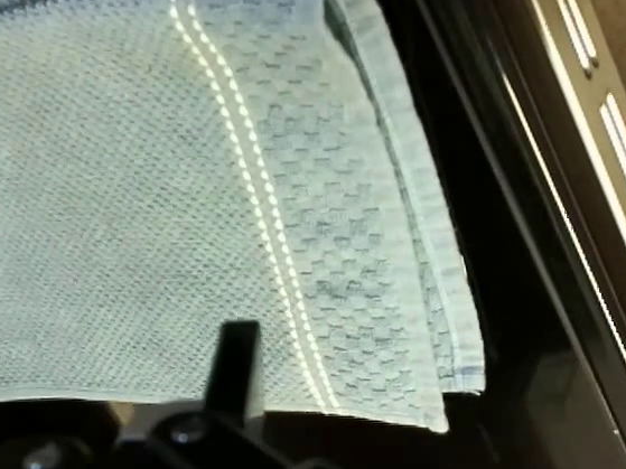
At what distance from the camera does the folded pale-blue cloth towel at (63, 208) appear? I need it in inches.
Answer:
15.8 inches
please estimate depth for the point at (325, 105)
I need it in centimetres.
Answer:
30.0 centimetres
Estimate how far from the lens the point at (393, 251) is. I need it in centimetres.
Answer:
32.0 centimetres
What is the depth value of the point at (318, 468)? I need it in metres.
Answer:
0.099 metres
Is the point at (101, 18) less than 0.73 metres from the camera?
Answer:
yep
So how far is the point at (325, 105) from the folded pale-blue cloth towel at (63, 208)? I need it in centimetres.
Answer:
16.5 centimetres
